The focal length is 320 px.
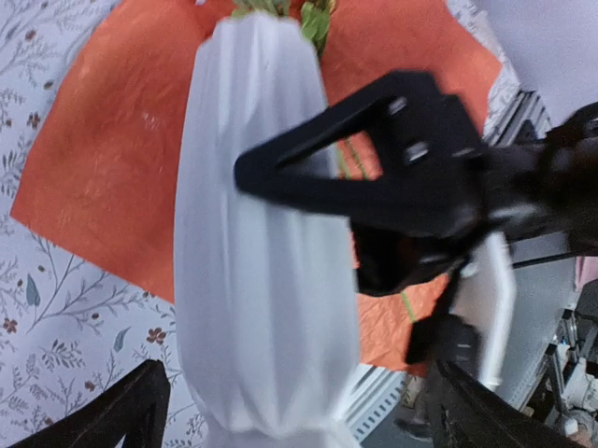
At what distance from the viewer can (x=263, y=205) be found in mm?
119

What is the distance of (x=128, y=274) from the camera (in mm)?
268

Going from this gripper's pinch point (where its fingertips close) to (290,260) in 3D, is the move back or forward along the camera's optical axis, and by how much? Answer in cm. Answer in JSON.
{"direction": "forward", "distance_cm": 1.9}

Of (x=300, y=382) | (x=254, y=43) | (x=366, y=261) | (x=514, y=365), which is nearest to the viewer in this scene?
(x=300, y=382)

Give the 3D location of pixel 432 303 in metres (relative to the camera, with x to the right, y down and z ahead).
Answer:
(0.185, 0.114, 0.396)

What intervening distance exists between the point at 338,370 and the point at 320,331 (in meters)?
0.016

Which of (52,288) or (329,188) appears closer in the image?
(329,188)

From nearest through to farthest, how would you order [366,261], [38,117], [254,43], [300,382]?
[300,382], [254,43], [366,261], [38,117]

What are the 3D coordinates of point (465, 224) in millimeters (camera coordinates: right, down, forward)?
(57, 1, 97)

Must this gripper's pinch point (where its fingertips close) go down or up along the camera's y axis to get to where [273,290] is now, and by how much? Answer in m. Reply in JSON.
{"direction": "up", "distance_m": 0.027}

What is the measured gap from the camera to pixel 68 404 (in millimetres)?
238

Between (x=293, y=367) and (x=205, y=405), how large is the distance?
37 millimetres

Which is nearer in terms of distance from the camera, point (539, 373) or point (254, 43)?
point (254, 43)

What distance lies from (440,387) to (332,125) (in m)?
0.098

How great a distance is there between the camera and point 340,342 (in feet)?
0.360

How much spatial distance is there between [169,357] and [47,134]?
24.4 centimetres

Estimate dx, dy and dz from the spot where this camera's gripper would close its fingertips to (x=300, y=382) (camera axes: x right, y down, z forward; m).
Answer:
(0.001, 0.002, 0.004)

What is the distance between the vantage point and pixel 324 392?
0.100 m

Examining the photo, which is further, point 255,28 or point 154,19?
point 154,19

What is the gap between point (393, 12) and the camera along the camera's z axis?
36.7 cm

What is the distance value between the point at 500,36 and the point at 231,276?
71.9 cm

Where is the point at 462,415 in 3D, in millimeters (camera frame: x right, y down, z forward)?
(46, 54, 68)

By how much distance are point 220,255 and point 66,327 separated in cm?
25.3

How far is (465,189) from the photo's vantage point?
0.302ft

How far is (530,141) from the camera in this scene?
0.496 meters

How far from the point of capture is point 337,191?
10.2 centimetres

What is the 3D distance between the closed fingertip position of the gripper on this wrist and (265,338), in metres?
0.019
